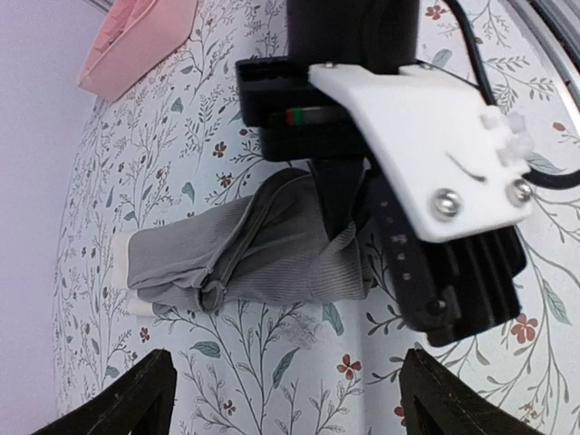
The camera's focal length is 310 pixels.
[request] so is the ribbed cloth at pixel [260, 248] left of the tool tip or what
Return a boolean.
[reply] True
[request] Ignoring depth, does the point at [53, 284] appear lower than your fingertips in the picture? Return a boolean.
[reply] False.
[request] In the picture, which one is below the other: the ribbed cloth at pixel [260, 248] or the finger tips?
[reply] The finger tips.
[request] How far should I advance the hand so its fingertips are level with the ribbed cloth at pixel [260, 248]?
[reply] 11.5 centimeters forward.
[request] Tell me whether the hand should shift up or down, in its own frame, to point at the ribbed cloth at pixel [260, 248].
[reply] Down.
